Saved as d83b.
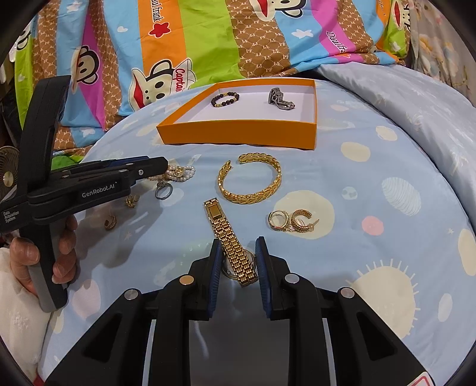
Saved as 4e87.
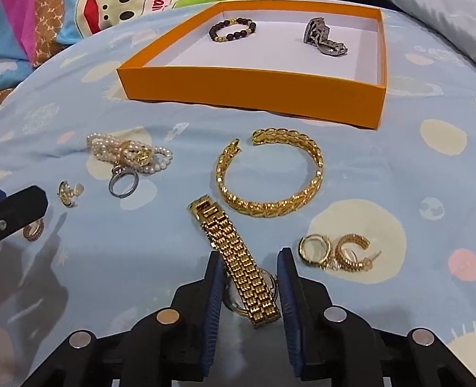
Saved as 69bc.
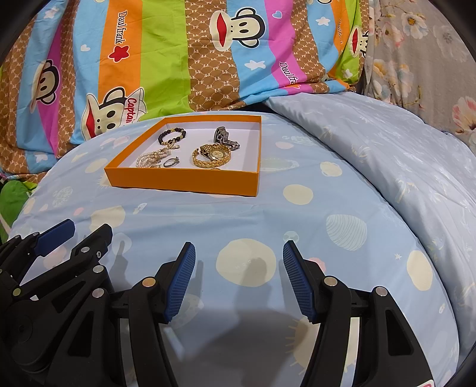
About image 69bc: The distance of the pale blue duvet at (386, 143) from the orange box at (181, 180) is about 38.5 centimetres.
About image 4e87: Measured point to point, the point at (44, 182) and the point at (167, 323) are 17.9 centimetres apart.
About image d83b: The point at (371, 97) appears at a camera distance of 22.8 centimetres.
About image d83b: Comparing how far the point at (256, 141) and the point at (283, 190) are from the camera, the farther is the point at (256, 141).
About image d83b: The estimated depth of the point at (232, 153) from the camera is 19.7 centimetres.
